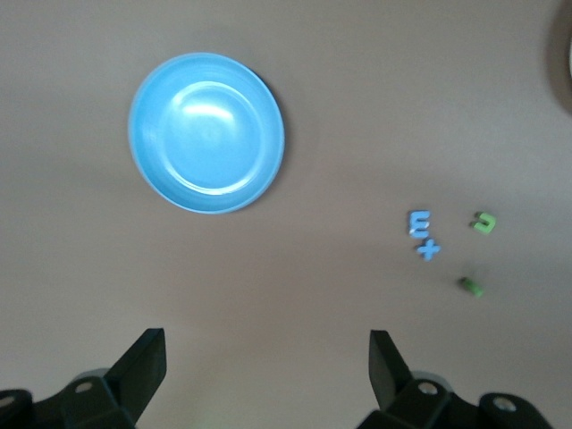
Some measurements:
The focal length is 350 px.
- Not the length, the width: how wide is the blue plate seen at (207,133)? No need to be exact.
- It measures about 20 cm.
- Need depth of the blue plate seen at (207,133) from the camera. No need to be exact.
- Somewhere near 45 cm.
